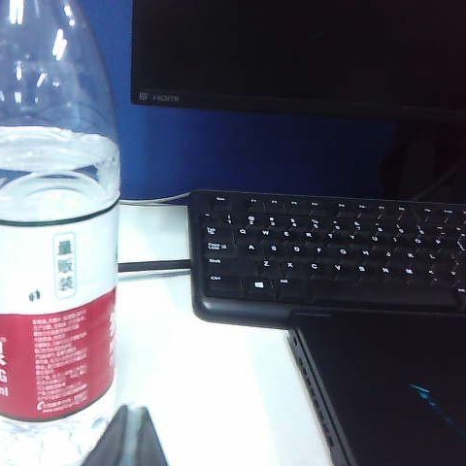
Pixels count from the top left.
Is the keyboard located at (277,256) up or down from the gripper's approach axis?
Down

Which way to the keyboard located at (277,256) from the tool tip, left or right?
Right

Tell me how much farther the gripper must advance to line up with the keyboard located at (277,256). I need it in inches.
Roughly 9.3 inches

